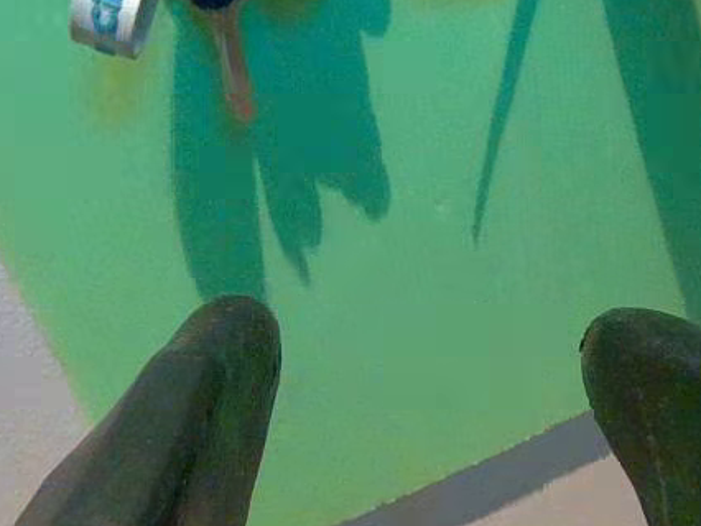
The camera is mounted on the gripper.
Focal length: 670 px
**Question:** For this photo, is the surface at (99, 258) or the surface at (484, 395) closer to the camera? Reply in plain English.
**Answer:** It looks like the surface at (99, 258) is nearer.

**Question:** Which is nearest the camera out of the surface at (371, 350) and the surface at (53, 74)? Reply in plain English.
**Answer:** Should be the surface at (53, 74).

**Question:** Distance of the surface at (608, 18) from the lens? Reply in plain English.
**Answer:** 22.2 cm.

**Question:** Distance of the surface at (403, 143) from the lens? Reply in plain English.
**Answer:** Looks like 21.6 cm.

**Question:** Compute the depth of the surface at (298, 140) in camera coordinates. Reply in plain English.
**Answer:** Depth: 20.5 cm.

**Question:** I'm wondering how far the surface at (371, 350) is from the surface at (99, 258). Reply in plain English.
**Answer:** Estimated: 9.7 cm.

